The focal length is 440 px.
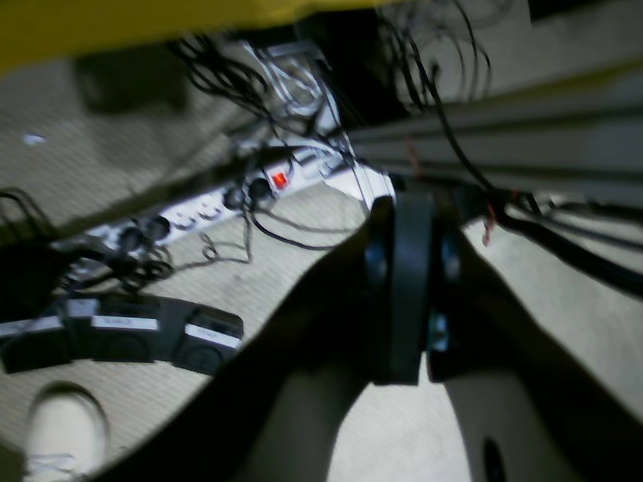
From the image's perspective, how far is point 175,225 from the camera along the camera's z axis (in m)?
0.799

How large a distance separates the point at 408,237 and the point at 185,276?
0.802 metres

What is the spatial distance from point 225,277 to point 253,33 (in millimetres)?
438

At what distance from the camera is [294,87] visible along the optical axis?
0.804 metres

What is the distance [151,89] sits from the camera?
0.783 m

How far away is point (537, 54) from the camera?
898 millimetres

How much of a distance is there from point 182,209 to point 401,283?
74.6cm

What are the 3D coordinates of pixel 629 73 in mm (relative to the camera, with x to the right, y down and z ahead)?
(134, -74, 168)

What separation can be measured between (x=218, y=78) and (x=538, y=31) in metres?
0.683

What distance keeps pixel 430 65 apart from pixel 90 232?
0.698 metres

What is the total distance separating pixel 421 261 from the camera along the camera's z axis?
0.092 metres

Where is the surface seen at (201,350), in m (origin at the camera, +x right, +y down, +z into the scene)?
(-0.207, 0.196, 0.834)

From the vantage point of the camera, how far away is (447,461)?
3.172 feet

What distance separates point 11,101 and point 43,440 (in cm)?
55.7

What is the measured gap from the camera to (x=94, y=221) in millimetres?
826

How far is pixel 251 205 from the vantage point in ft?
2.687

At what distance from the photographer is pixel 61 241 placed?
79.0 centimetres

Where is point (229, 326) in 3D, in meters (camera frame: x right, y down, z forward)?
(-0.160, 0.157, 0.844)
